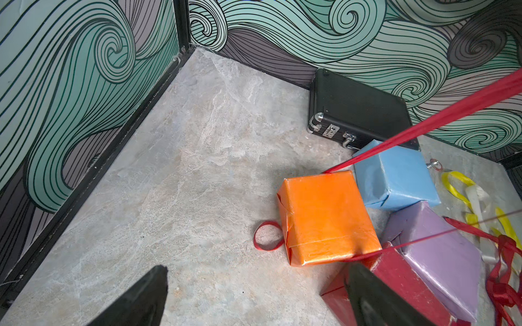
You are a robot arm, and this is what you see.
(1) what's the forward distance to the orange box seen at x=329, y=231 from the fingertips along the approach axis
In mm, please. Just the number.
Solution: 157
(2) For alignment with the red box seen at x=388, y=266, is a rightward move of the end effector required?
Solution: yep
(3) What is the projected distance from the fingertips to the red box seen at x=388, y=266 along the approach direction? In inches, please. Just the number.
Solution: 5.2
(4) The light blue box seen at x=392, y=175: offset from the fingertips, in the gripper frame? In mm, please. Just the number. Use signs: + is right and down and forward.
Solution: 285, 102, 273
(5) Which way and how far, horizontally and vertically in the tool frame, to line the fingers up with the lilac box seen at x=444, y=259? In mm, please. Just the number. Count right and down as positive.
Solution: 330, 193
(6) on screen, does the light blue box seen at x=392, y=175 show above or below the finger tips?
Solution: above
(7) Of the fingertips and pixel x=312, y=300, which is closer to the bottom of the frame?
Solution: pixel x=312, y=300
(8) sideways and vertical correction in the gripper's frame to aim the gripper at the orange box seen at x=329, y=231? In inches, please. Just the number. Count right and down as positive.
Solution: 4.6, 5.3
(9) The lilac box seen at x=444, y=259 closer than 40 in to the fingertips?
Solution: yep
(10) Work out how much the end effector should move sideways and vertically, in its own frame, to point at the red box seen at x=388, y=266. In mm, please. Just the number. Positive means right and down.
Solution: 213, 181
